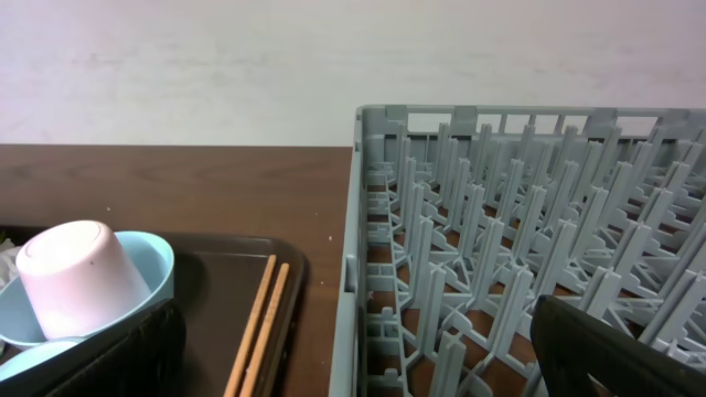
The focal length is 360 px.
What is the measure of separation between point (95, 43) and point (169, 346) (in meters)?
0.635

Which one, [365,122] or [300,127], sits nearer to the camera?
[365,122]

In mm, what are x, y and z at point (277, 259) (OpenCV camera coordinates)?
(-73, 63, 361)

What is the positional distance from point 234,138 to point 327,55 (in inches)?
8.37

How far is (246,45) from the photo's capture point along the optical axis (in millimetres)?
538

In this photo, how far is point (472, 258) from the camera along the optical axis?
34.1 centimetres

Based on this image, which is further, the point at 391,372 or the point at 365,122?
the point at 365,122

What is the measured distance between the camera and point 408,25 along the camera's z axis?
0.513 meters

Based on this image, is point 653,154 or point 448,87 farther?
point 448,87

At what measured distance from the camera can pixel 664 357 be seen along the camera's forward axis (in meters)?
0.062

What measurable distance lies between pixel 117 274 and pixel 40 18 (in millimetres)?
521

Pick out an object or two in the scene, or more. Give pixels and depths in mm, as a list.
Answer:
- bowl (160, 263): 309 mm
- chopsticks (266, 326): 285 mm

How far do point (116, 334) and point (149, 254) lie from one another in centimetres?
27.8

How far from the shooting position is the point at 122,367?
72mm

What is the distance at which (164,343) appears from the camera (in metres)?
0.086

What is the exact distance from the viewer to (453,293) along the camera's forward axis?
0.310 meters

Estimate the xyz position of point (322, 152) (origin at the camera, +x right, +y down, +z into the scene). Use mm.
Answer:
(-45, -74, 597)

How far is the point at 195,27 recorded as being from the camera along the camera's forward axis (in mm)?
528
